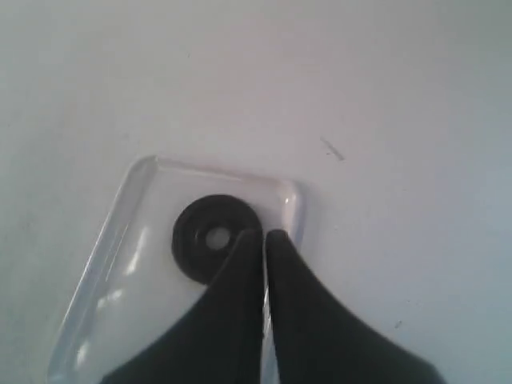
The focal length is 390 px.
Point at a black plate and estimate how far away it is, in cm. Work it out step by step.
Position in the image: (215, 238)
Edge pixels: (178, 265), (242, 200)
Apparent size = sqrt((242 - 178)^2 + (265 - 200)^2) = 91 px
True size ≈ 9.3 cm
Depth = focal length * true size / apparent size = 390 * 9.3 / 91 = 39.9 cm
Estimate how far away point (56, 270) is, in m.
0.407
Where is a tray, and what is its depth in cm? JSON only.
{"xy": [120, 303], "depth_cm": 38.4}
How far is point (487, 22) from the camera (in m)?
0.510
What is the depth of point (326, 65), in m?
0.508
